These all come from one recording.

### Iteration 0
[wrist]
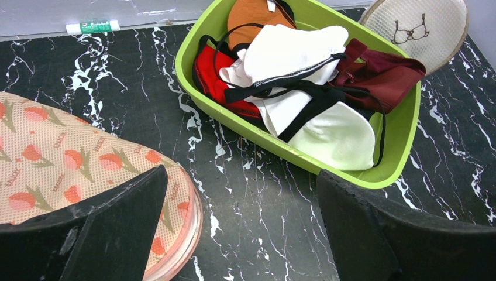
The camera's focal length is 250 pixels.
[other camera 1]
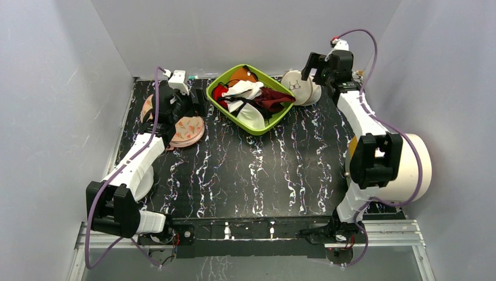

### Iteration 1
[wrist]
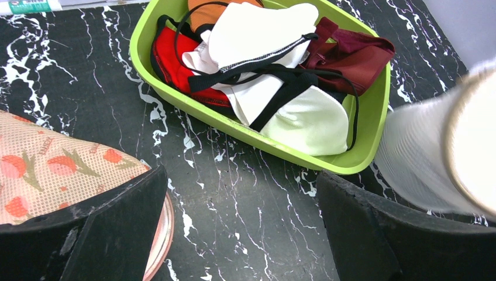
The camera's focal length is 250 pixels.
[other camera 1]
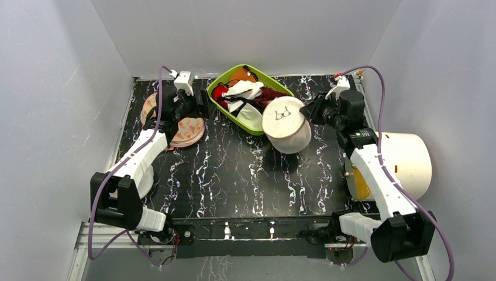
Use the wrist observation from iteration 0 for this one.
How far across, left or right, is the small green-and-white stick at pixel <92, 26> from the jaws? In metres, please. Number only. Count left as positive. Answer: 0.257
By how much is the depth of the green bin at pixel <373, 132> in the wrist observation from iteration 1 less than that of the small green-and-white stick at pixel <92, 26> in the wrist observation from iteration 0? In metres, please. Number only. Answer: 0.063
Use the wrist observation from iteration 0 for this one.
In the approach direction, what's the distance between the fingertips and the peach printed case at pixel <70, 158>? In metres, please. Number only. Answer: 0.103
